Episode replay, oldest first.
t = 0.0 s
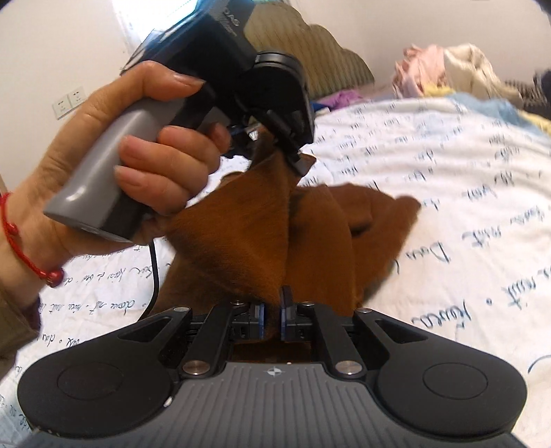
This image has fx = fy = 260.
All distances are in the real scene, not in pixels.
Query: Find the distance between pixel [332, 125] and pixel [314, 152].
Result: About 16.4 cm.
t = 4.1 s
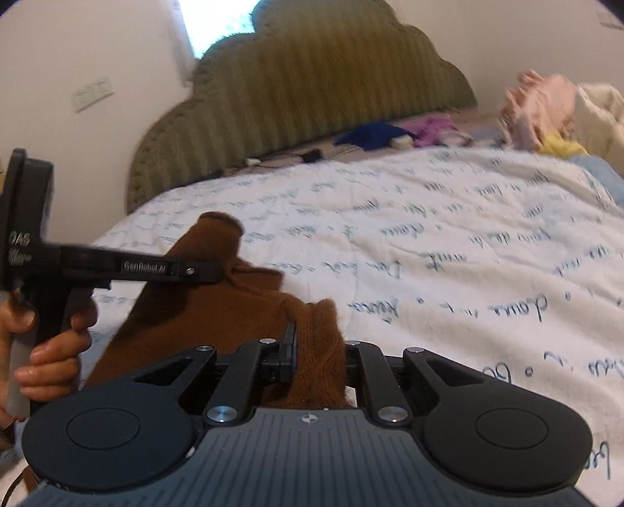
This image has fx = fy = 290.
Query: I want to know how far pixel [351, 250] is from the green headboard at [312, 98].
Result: About 107.9 cm.
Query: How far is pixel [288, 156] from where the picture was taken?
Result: About 107.2 cm.
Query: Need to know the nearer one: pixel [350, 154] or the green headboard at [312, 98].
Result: Pixel [350, 154].
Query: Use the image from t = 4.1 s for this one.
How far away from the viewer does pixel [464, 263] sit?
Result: About 22.8 cm.
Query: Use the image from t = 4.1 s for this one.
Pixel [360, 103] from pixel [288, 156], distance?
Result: About 50.5 cm.
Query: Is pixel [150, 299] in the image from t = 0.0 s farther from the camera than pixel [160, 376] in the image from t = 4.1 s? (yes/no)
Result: Yes.
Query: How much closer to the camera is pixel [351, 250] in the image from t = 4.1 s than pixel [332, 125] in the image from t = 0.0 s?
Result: 28.7 cm.
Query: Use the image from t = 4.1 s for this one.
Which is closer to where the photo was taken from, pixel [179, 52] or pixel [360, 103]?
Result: Pixel [179, 52].
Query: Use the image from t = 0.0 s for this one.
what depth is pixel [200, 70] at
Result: About 13.3 cm.
